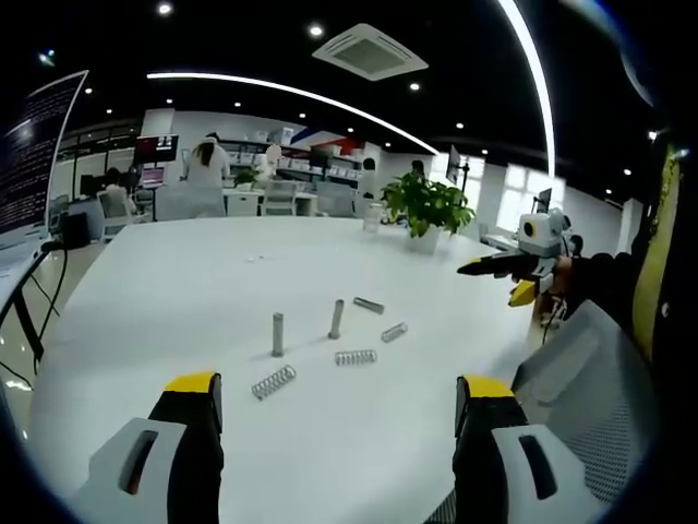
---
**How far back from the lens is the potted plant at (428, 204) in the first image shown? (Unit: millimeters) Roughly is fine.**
833 millimeters

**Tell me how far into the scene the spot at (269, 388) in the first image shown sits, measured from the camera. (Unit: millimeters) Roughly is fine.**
210 millimeters

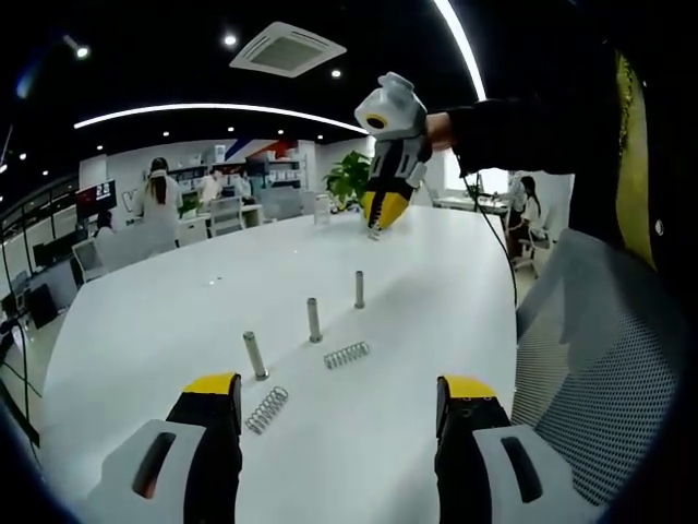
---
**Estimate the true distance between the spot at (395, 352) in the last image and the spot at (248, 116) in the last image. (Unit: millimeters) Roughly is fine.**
6043 millimeters

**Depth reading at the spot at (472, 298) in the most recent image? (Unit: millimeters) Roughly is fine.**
365 millimeters

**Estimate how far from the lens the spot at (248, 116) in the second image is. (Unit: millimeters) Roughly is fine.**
4306 millimeters

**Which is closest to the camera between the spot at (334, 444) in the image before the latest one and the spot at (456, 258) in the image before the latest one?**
the spot at (334, 444) in the image before the latest one

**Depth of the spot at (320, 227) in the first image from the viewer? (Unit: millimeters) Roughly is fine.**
1071 millimeters

